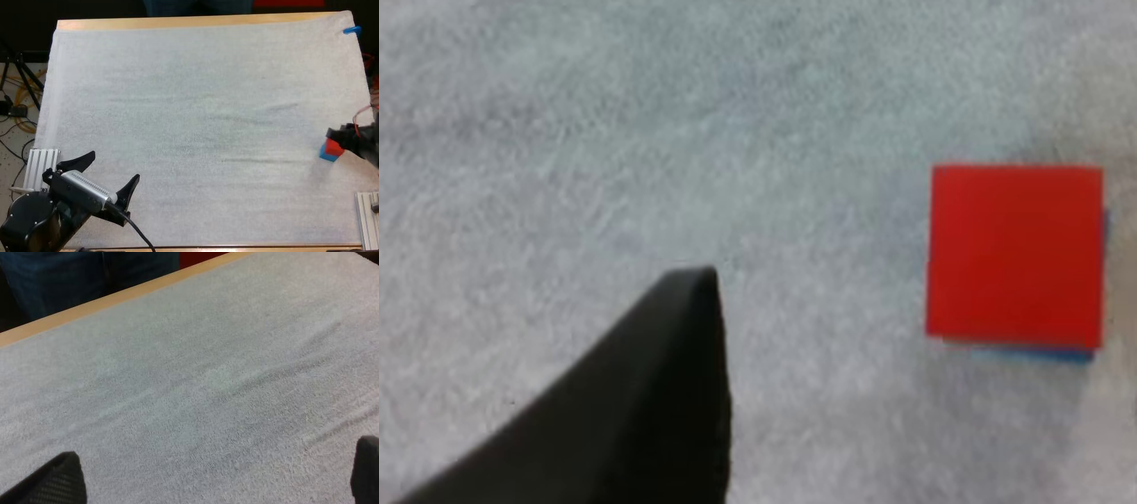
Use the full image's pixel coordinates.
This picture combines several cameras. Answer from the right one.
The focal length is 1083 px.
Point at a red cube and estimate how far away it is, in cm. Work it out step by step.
Pixel: (1016, 255)
Endpoints: (1012, 347), (1017, 164)
Apparent size = sqrt((1017 - 1012)^2 + (347 - 164)^2) = 183 px
Physical size: about 4.1 cm
Distance from the camera = focal length * physical size / apparent size = 1083 * 4.1 / 183 = 24.3 cm
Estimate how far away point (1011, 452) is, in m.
0.304
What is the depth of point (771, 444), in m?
0.316
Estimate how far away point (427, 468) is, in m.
0.332
